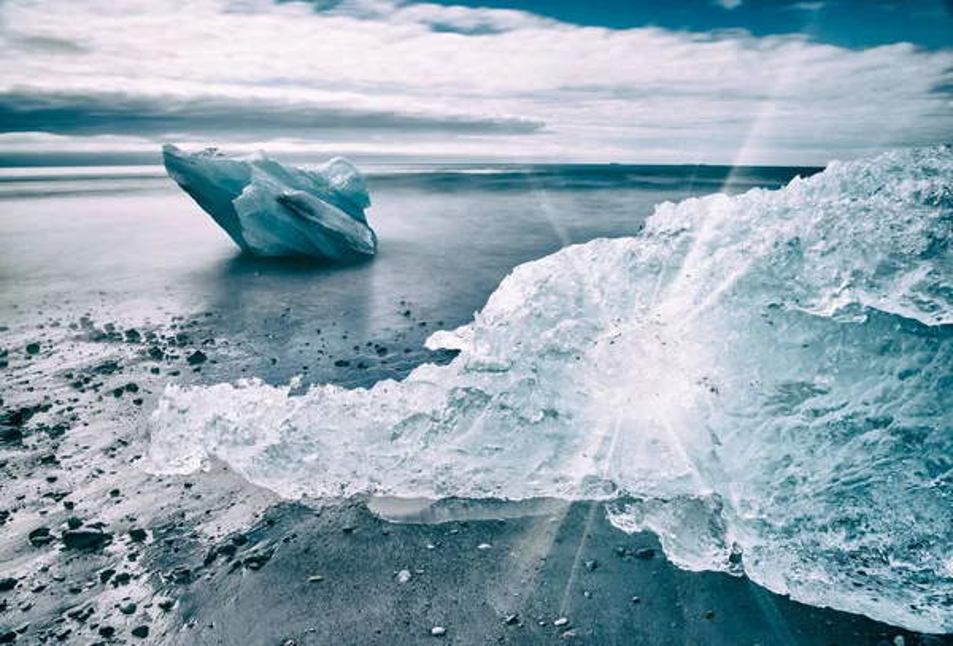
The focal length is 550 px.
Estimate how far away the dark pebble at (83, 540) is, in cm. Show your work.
Edge pixels: (62, 540), (110, 538)
Physical span ~ 33.5 cm
Span in the image = sqrt((110 - 62)**2 + (540 - 538)**2) = 48 px
Depth = focal length * physical span / span in the image = 550 * 33.5 / 48 = 383.9 cm
